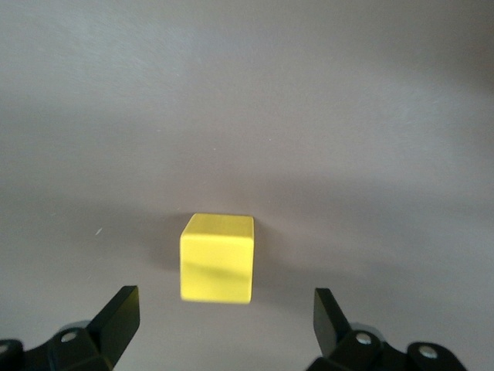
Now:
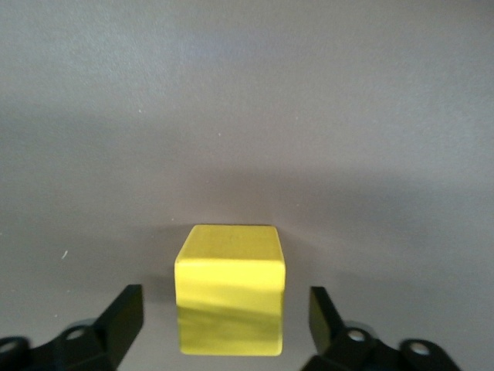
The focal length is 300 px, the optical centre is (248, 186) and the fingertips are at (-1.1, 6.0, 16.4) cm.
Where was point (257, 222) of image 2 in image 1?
[239, 213]
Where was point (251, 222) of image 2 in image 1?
[235, 213]
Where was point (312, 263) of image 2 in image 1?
[279, 245]
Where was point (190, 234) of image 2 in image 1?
[191, 219]
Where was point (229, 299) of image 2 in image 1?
[216, 262]
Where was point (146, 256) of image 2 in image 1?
[158, 235]
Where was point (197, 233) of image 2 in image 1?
[196, 219]
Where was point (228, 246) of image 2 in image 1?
[217, 227]
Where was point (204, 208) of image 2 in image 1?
[201, 201]
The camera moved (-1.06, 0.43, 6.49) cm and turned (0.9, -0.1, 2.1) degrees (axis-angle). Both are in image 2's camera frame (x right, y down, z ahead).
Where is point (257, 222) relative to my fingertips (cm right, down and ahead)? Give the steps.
Match in image 1: (239, 213)
Lens distortion: small
Without the rotation = (239, 213) rotated by (-0.9, 0.1, -2.1) degrees = (241, 218)
Parallax in x = 241 - 257 = -16 px
Pixels from centre = 241 - 248 = -7 px
Depth = (focal length * move right - pixels from centre * move ahead) / parallax = (300 * (-1.06) - (-7) * 6.49) / (-16) = (-318 - (-45.43)) / (-16) = -272.57 / (-16) = 17.0 cm
Right of the camera = (x - centre x) * depth / focal length = (257 - 248) * 17.0 / 300 = 0.5 cm
Down from the camera = (y - centre y) * depth / focal length = (222 - 186) * 17.0 / 300 = 2.0 cm
Offset = (right, down, depth) - fingertips = (0.5, 2.0, 17.0) - (-1.1, 6.0, 16.4) = (1.6, -4.0, 0.6) cm
If I closed now, would that point be between the fingertips? no
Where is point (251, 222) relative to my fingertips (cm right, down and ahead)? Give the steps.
Match in image 1: (235, 213)
Lens distortion: small
Without the rotation = (235, 213) rotated by (-0.9, 0.1, -2.1) degrees = (237, 218)
Parallax in x = 237 - 251 = -14 px
Pixels from centre = 237 - 248 = -11 px
Depth = (focal length * move right - pixels from centre * move ahead) / parallax = (300 * (-1.06) - (-11) * 6.49) / (-14) = (-318 - (-71.39)) / (-14) = -246.61 / (-14) = 17.6 cm
Right of the camera = (x - centre x) * depth / focal length = (251 - 248) * 17.6 / 300 = 0.2 cm
Down from the camera = (y - centre y) * depth / focal length = (222 - 186) * 17.6 / 300 = 2.1 cm
Offset = (right, down, depth) - fingertips = (0.2, 2.1, 17.6) - (-1.1, 6.0, 16.4) = (1.3, -3.9, 1.2) cm
If I closed now, would that point be between the fingertips? no
